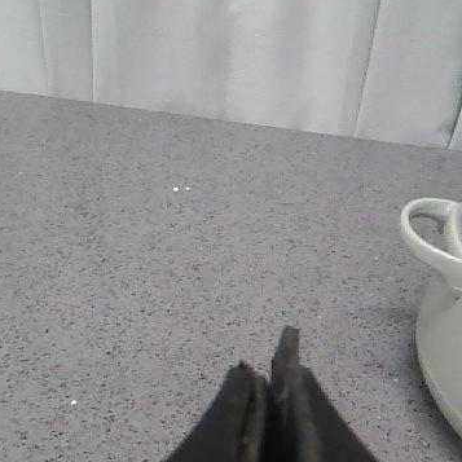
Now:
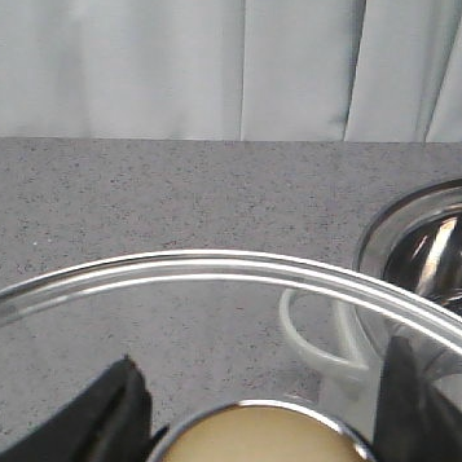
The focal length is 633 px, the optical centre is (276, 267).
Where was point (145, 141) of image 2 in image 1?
[270, 128]
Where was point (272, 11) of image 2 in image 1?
[402, 21]
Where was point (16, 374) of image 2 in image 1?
[158, 276]
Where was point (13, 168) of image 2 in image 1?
[159, 134]
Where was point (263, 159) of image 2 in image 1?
[373, 154]
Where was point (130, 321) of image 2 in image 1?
[251, 254]
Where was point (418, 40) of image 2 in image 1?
out of view
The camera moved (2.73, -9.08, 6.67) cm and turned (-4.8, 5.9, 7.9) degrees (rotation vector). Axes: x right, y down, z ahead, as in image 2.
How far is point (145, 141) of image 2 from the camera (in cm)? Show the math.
Match in image 1: (270, 128)
Lens distortion: small
With the camera's turn undone = (270, 128) rotated by (4.8, -5.9, -7.9) degrees = (180, 77)
Shift in y = 77 - 141 = -64 px
Pixels from centre = 77 - 267 = -190 px
Depth = (focal length · move down - pixels from centre · move ahead) / shift = (633 · (-9.08) - (-190) · 6.67) / (-64) = (-5747.64 - (-1267.3)) / (-64) = -4480.34 / (-64) = 70.0 cm
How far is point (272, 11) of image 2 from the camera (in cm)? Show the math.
Match in image 1: (402, 21)
Lens distortion: small
With the camera's turn undone = (402, 21) rotated by (4.8, -5.9, -7.9) degrees = (300, -50)
Shift in y = -50 - 11 = -61 px
Pixels from centre = -50 - 267 = -317 px
Depth = (focal length · move down - pixels from centre · move ahead) / shift = (633 · (-9.08) - (-317) · 6.67) / (-61) = (-5747.64 - (-2114.39)) / (-61) = -3633.25 / (-61) = 59.6 cm
